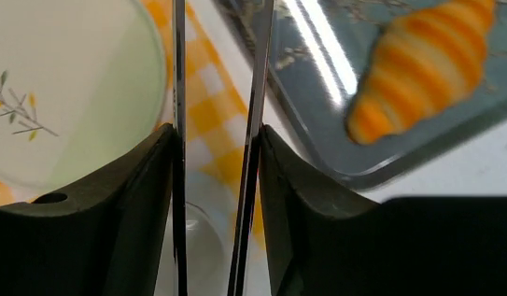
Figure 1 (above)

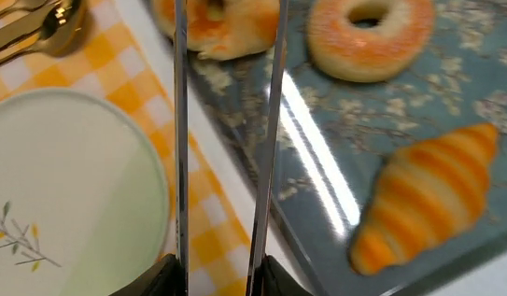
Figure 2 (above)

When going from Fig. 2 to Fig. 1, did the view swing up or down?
down
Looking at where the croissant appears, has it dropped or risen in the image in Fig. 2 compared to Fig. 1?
dropped
